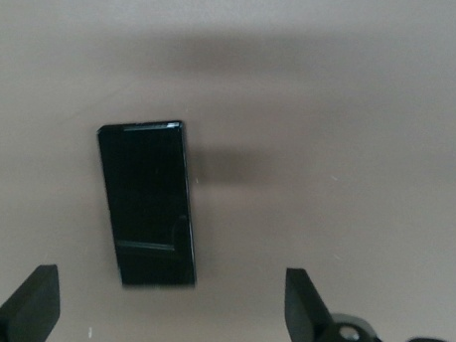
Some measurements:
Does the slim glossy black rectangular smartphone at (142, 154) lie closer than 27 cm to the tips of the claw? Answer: yes
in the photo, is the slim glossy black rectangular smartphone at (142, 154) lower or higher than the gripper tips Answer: higher
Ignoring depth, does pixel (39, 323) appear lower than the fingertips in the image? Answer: yes
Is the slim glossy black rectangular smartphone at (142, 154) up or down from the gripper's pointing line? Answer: up
